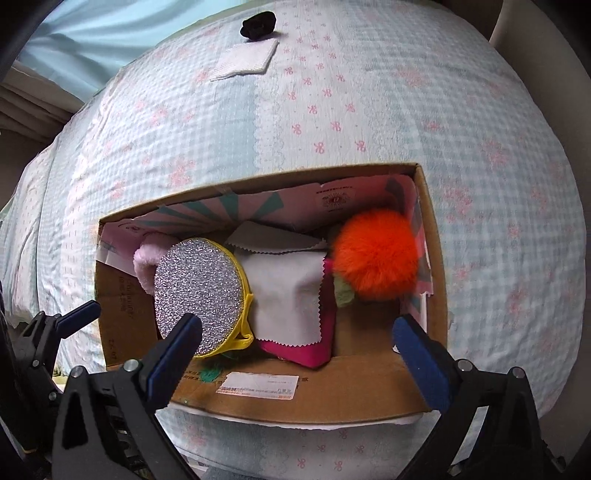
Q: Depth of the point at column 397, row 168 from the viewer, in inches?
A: Roughly 5.1 in from the viewpoint.
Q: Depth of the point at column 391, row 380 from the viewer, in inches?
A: Roughly 5.7 in from the viewpoint.
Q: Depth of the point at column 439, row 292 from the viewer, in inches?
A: Roughly 4.5 in from the viewpoint.
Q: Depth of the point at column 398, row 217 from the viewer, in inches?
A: Roughly 6.1 in from the viewpoint.
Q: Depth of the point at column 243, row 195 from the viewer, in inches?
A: Roughly 6.2 in from the viewpoint.
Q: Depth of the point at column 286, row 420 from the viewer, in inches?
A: Roughly 4.7 in from the viewpoint.
